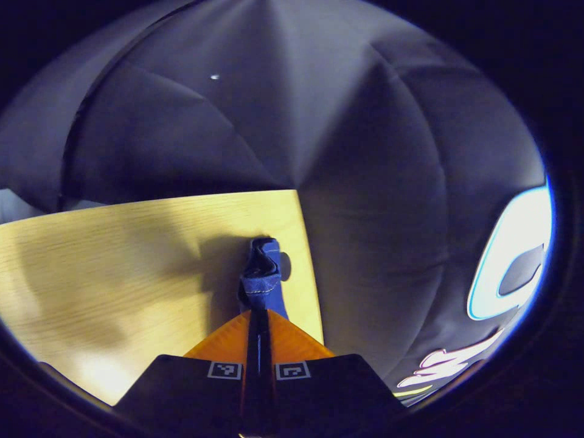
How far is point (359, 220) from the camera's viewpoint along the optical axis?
31.0cm

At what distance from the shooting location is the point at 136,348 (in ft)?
0.29

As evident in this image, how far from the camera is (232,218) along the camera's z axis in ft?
0.77

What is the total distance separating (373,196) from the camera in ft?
0.95

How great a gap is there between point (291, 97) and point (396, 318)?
0.46m

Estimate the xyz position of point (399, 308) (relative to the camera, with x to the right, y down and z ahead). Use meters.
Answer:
(0.205, 0.178, 0.281)

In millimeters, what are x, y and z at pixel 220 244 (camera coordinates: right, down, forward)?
(-81, 34, 209)

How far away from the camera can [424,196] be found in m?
0.23

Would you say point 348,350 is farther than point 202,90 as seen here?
Yes

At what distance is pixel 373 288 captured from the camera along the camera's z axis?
31.2 cm

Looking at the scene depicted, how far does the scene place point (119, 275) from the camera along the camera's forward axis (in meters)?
0.10

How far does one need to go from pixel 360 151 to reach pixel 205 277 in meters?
0.29

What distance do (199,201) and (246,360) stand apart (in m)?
0.18

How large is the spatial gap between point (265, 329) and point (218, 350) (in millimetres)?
37

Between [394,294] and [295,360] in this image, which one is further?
[394,294]

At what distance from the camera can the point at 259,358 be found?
7.0cm

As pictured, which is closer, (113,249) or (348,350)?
(113,249)
